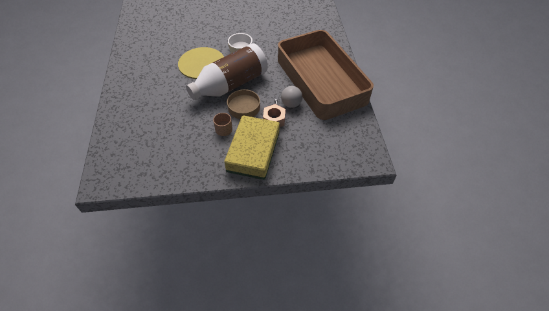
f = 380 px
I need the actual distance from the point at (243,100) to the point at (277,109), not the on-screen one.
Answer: approximately 0.075 metres
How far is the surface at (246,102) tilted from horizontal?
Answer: approximately 0°
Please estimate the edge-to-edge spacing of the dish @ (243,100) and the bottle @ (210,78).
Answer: approximately 0.007 metres
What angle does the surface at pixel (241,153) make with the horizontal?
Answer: approximately 0°
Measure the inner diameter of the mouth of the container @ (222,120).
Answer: approximately 0.029 metres
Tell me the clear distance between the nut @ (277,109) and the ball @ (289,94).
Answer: approximately 0.013 metres
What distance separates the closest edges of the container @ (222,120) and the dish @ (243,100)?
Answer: approximately 0.018 metres
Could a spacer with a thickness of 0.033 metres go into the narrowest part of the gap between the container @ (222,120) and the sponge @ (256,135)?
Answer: no
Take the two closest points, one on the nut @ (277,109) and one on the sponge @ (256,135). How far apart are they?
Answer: approximately 0.004 metres
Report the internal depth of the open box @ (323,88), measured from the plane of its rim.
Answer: approximately 0.036 metres
